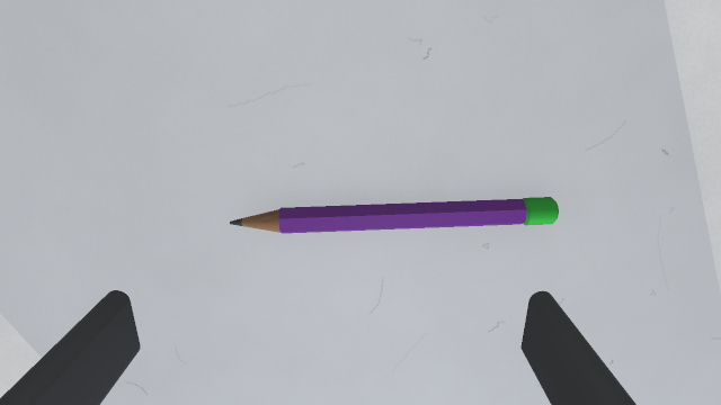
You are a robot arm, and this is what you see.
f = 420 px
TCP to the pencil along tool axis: 1.7 cm
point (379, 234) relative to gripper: right by 1.4 cm, up by 1.5 cm and forward by 2.5 cm
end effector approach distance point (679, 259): 2.7 cm
